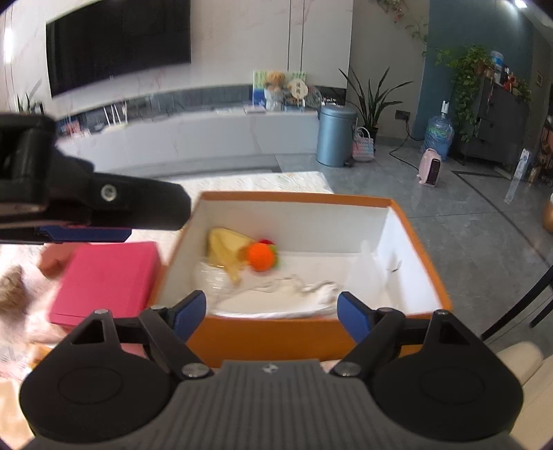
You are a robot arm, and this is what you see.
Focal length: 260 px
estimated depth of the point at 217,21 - 1.30 metres
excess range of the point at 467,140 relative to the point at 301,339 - 1.65 metres
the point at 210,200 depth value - 0.37 metres
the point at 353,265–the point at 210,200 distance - 0.25 metres
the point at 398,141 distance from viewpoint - 2.12 metres
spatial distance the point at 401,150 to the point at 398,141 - 0.12 metres
